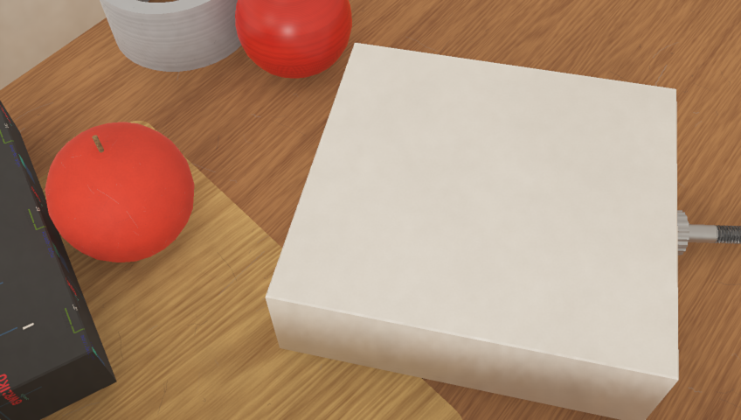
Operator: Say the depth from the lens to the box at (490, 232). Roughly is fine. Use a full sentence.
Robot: From the lens, the box at (490, 232) is about 34 cm away.
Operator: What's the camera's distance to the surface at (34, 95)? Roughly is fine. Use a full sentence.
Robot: The distance from the camera to the surface at (34, 95) is 48 cm.
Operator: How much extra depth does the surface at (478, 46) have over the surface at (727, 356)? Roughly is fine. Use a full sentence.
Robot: The range offset of the surface at (478, 46) beyond the surface at (727, 356) is 13 cm.
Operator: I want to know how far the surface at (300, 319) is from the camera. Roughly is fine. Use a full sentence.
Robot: The z-distance from the camera to the surface at (300, 319) is 34 cm.
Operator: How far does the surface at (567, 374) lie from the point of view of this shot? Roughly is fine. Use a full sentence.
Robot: The camera is separated from the surface at (567, 374) by 32 cm.
